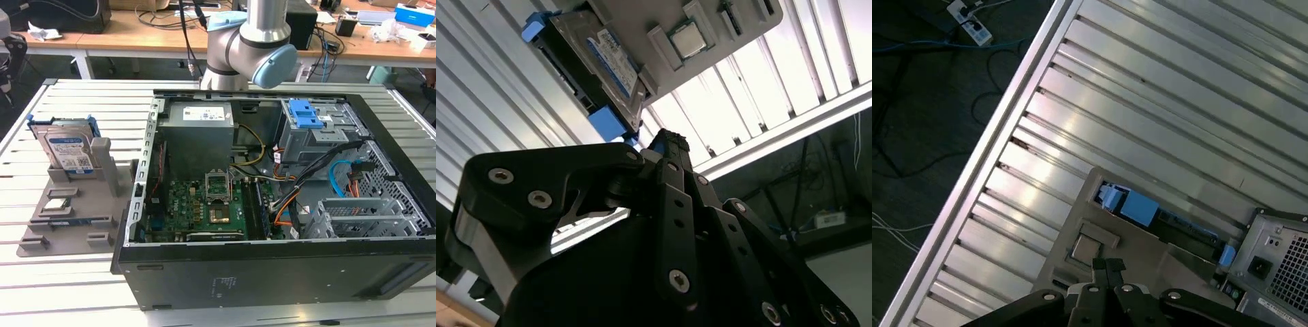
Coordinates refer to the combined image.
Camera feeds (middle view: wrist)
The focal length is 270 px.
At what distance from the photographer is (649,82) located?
1.043 feet

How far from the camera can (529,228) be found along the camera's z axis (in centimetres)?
6.8

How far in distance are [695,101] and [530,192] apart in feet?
1.046

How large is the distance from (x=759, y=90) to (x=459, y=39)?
38.5 cm

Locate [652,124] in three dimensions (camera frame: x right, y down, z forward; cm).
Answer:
(-0.3, -5.6, 38.6)

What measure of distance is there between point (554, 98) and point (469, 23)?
127 millimetres

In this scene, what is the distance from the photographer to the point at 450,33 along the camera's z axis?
0.332 meters

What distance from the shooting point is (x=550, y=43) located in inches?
7.34

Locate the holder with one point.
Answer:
(633, 16)

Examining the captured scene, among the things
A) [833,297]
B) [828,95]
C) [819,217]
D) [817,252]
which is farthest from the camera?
[817,252]

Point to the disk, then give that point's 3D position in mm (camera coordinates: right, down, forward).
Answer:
[598,58], at (-45, -86, 221)

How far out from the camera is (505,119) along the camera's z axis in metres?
0.391

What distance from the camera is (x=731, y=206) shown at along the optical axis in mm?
116

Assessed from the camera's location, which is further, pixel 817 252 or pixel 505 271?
pixel 817 252

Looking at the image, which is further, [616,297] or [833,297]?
[833,297]

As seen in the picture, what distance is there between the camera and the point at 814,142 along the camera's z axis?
1.302 meters

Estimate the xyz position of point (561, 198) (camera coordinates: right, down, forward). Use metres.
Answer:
(-0.026, 0.010, 0.077)

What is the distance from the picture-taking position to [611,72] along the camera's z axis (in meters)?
0.232

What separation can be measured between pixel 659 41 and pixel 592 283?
0.993ft
